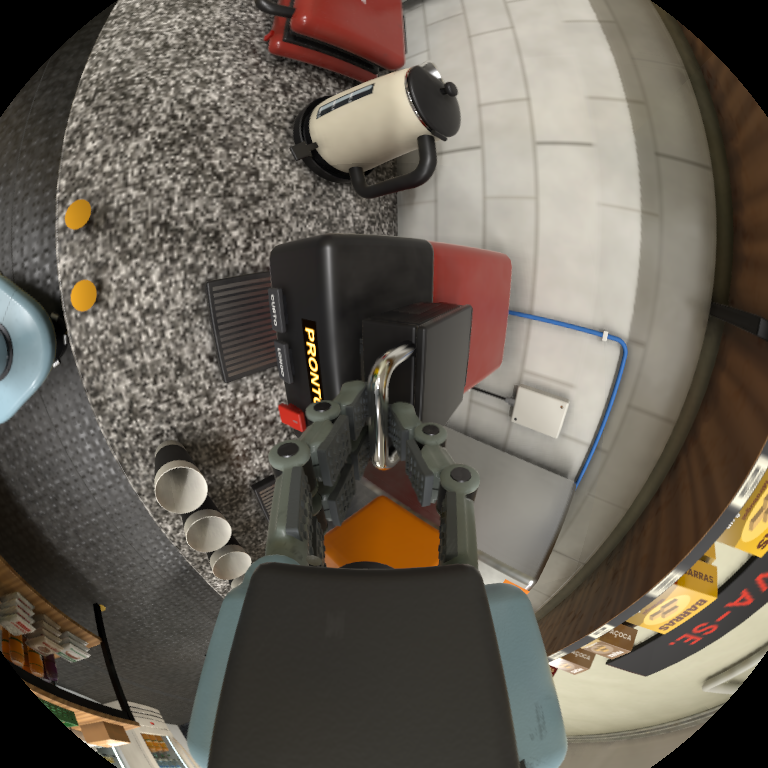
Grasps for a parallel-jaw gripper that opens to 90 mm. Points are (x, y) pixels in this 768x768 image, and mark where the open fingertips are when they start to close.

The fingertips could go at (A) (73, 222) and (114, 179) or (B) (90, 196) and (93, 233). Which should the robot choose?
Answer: B

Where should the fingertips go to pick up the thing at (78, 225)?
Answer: [[66, 236], [97, 200]]

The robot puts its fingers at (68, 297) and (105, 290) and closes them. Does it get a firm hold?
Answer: Yes

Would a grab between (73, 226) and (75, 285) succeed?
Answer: No

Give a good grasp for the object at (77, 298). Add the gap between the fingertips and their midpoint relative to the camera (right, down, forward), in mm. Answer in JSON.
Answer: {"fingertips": [[86, 318], [88, 271]], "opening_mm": 57, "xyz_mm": [-359, -107, 191]}

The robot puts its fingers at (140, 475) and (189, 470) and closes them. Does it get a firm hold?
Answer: No

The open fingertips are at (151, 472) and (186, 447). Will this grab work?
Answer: Yes

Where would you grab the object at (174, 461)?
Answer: [[144, 464], [199, 450]]

